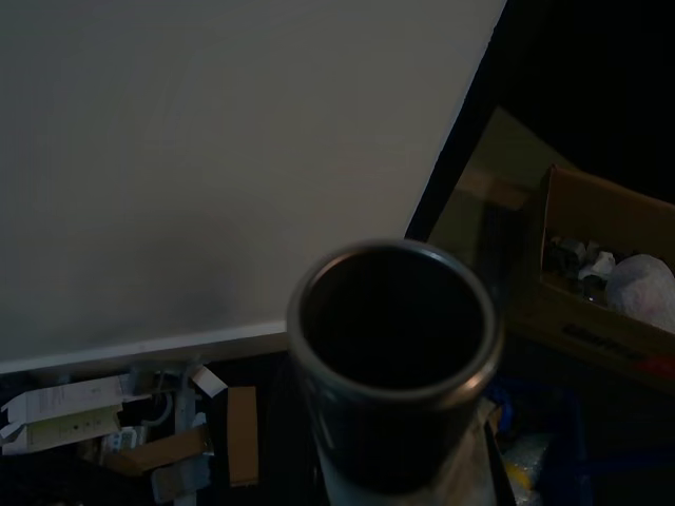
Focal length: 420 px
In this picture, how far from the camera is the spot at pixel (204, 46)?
Estimated at 26.2 centimetres.
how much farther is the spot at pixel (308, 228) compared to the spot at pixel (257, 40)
17.9 centimetres farther.
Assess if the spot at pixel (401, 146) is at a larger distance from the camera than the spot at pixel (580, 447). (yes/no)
No.
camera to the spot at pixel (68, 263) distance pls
Looks like 40.6 centimetres.
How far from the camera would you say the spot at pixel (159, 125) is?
It's about 30.3 centimetres away.
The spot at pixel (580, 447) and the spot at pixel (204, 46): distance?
About 66.1 centimetres, straight-line.
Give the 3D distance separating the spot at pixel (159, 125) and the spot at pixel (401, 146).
19.8 centimetres or so.
